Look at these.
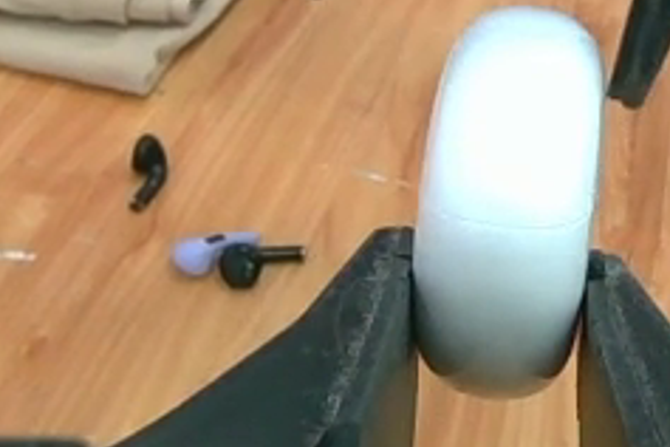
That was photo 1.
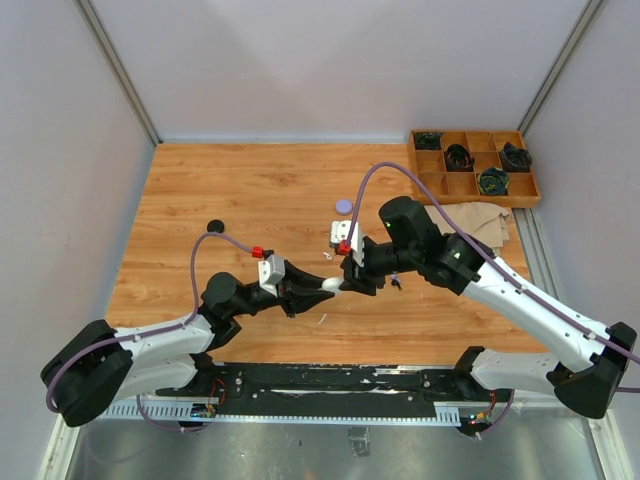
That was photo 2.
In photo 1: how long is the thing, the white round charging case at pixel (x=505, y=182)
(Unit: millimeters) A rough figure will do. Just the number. 47
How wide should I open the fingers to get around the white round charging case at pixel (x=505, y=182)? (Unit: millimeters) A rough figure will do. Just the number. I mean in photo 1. 20
